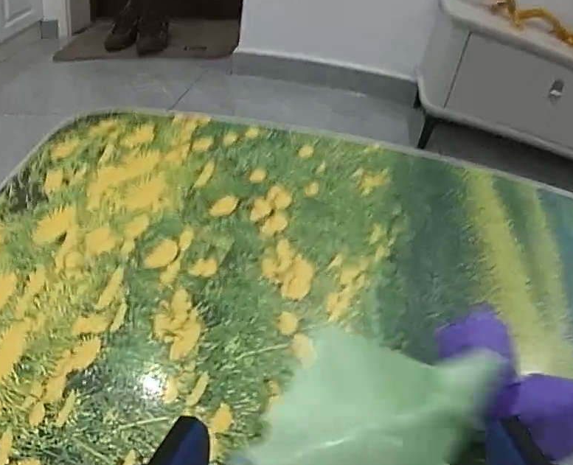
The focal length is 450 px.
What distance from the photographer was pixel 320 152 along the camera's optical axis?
10.72 inches

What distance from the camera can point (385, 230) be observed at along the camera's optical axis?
224mm

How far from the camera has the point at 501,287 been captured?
0.659 ft

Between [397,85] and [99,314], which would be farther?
[397,85]

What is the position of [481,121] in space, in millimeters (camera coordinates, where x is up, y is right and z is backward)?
(316, 517, -1128)

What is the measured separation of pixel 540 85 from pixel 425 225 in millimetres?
1048

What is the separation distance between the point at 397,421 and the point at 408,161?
0.201 m

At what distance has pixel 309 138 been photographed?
0.283m

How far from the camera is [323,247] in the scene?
0.210 metres

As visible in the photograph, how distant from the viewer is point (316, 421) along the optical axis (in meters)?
0.108

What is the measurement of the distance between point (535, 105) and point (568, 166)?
37.2 centimetres

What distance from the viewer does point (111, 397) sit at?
0.481ft

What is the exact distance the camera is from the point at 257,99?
1.367m

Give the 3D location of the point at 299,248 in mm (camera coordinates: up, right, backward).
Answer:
(-7, 6, -209)

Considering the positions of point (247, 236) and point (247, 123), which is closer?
point (247, 236)

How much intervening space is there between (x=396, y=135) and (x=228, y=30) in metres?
0.996

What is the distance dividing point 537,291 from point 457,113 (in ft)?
3.426

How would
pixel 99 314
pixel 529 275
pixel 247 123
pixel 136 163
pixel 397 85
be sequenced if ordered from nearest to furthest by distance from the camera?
1. pixel 99 314
2. pixel 529 275
3. pixel 136 163
4. pixel 247 123
5. pixel 397 85

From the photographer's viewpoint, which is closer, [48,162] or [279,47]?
[48,162]

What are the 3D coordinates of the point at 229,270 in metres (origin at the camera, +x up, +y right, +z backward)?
(-0.016, -0.025, -0.196)

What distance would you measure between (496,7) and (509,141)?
45.6 cm

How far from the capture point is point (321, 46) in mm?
1387

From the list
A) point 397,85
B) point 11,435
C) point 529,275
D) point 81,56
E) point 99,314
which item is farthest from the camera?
point 81,56
